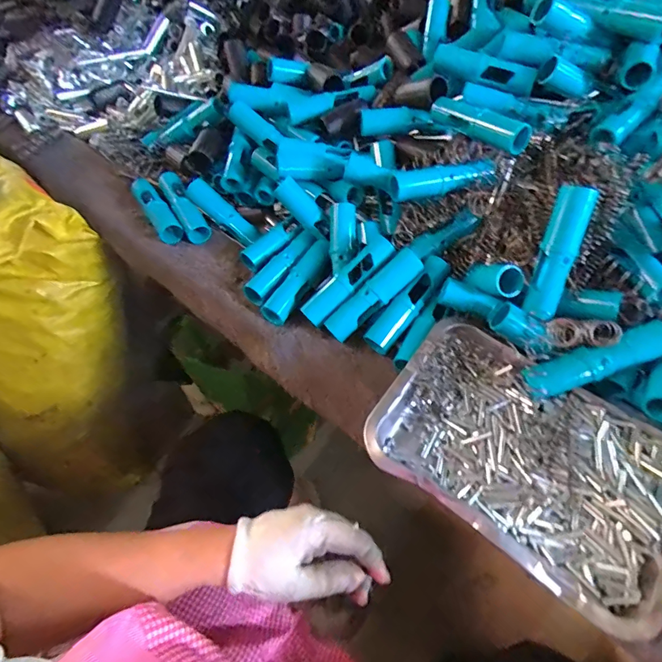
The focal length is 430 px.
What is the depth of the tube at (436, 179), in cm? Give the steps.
Edges: (390, 187), (495, 172)
Actual span ≈ 11.8 cm
Span in pixels = √((495 − 390)² + (187 − 172)²) = 106 px
Depth = focal length × actual span / span in pixels = 430 × 11.8 / 106 = 47.9 cm
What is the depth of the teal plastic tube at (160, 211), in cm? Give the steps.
Edges: (136, 178), (177, 243)
Actual span ≈ 10.3 cm
Span in pixels = √((177 − 136)² + (243 − 178)²) = 77 px
Depth = focal length × actual span / span in pixels = 430 × 10.3 / 77 = 57.5 cm
